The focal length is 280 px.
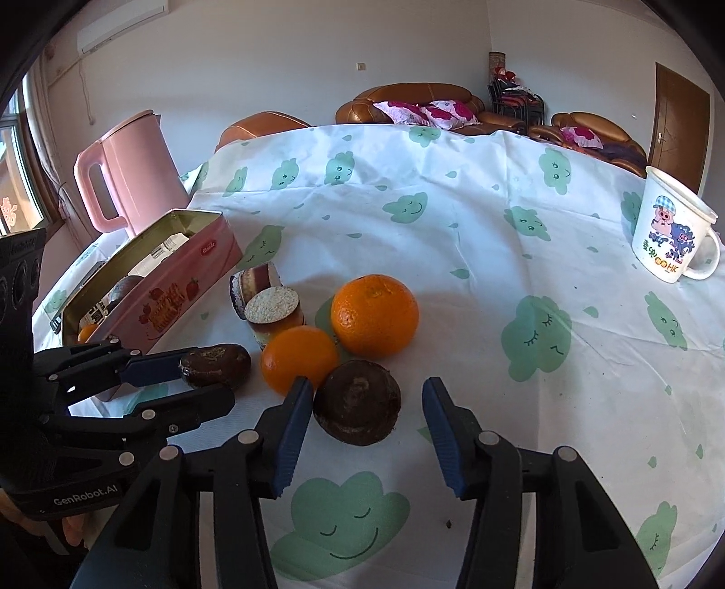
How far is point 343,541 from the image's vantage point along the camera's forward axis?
3.49 inches

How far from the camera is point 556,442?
0.331ft

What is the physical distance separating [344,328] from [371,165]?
28.0 centimetres

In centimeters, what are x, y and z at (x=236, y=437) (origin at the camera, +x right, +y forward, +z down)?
(-4.0, 7.3, 3.9)

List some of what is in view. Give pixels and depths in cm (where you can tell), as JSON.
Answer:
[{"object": "small orange", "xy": [299, 358], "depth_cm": 12.5}, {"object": "cartoon mug", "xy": [674, 231]}, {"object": "pink kettle", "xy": [131, 168]}, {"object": "dark round fruit", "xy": [358, 401], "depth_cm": 11.1}]

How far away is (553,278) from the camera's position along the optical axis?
17.5 cm

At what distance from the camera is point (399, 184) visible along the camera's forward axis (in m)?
0.313

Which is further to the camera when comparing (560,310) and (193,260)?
(193,260)

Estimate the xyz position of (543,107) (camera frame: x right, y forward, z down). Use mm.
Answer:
(2512, 2510, -2902)

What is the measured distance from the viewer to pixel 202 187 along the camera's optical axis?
1.379ft

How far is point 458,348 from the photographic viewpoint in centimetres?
15.0

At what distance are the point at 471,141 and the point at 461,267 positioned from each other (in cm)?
20.5

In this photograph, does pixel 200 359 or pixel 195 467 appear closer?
pixel 195 467

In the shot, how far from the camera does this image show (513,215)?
0.242 m

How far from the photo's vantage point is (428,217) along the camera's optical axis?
250 mm

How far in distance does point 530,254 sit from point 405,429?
6.69 inches

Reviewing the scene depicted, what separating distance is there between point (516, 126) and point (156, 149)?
3.557 metres
